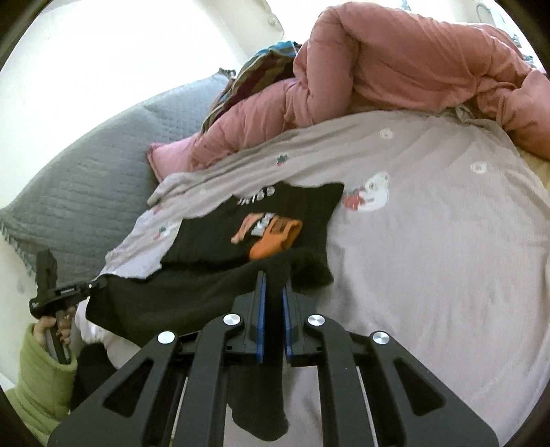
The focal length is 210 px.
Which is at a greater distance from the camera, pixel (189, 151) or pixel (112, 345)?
pixel (189, 151)
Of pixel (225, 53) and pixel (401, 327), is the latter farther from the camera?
no
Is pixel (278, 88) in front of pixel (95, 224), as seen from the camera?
yes
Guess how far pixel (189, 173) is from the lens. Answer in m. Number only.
0.844
